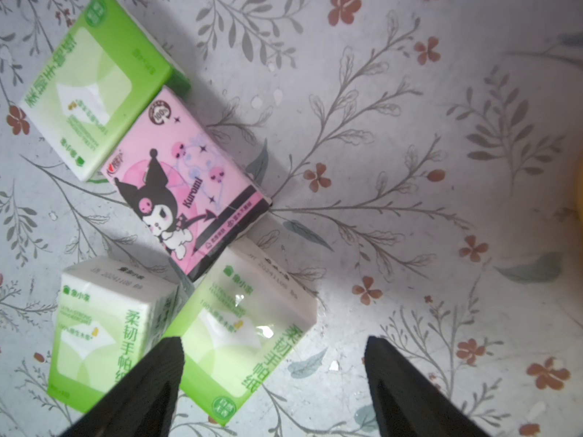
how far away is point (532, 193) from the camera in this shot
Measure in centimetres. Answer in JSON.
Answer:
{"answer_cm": 12.5}
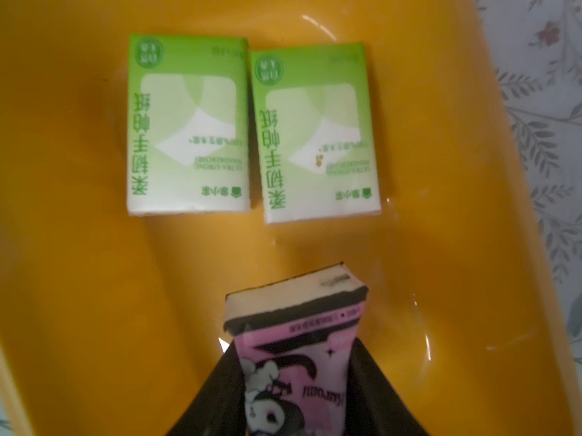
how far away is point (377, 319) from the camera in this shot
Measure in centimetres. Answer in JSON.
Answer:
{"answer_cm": 13.7}
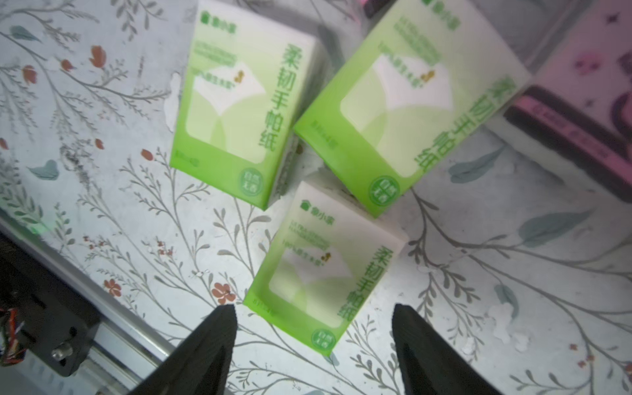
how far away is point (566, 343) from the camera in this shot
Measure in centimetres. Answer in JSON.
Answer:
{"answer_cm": 11.7}
